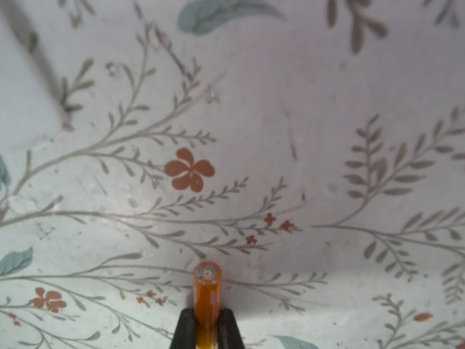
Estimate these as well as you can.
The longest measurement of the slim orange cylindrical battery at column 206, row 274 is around 1.1 inches.
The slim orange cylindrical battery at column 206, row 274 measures 0.4 inches across.
